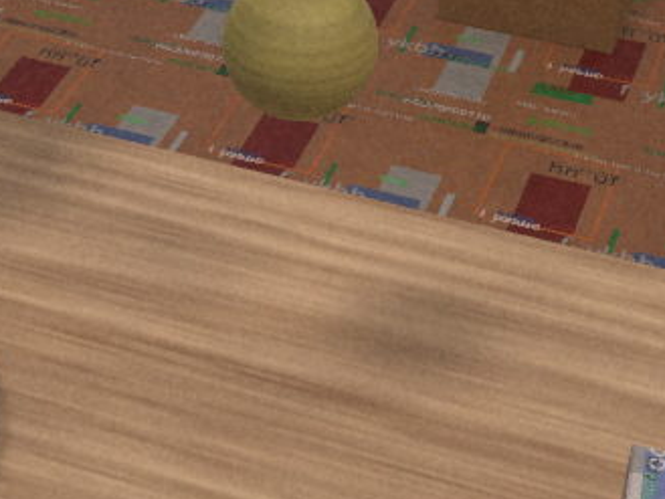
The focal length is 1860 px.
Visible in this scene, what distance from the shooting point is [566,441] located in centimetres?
51.3

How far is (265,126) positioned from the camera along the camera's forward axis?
226.4 cm

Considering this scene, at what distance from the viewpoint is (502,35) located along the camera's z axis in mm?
2450

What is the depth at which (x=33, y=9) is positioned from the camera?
8.043 ft
